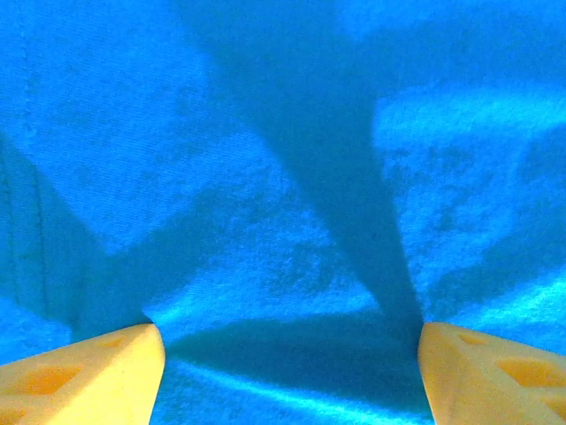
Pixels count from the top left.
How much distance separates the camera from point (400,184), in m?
~0.084 meters
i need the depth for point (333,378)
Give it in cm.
~9.5 centimeters
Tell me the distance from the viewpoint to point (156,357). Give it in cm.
~9.2 centimeters
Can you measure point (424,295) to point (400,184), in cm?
~3.0 centimeters
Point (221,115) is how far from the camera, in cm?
~8.1 centimeters
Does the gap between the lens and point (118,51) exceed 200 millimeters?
Nope
